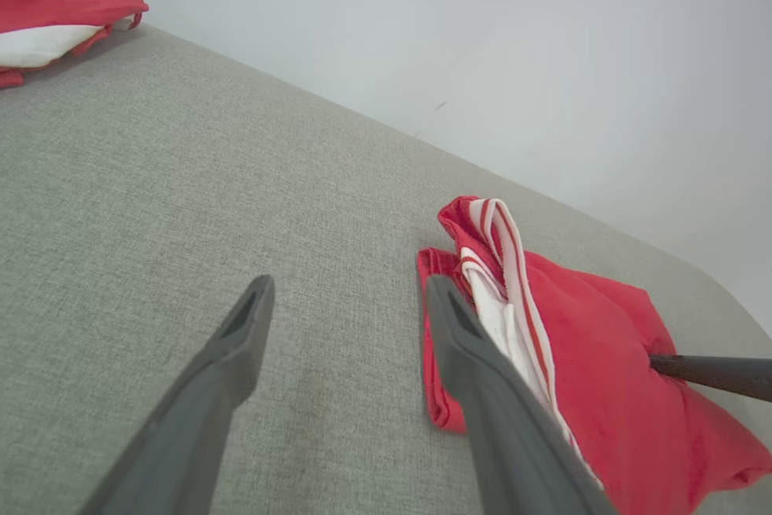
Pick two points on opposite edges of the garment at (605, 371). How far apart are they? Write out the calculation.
Real span: about 20.7 cm
Opposite edges: (460, 197), (707, 493)
Span in pixels = sqrt((707 - 460)^2 + (493 - 197)^2) = 386 px
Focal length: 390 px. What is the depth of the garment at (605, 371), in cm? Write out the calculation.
Depth = focal length * real span / span in pixels = 390 * 20.7 / 386 = 20.9 cm
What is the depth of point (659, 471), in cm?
18.9
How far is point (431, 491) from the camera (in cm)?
15.1
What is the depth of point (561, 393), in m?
0.196
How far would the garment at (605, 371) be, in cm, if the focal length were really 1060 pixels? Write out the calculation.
Depth = focal length * real span / span in pixels = 1060 * 20.7 / 386 = 56.8 cm
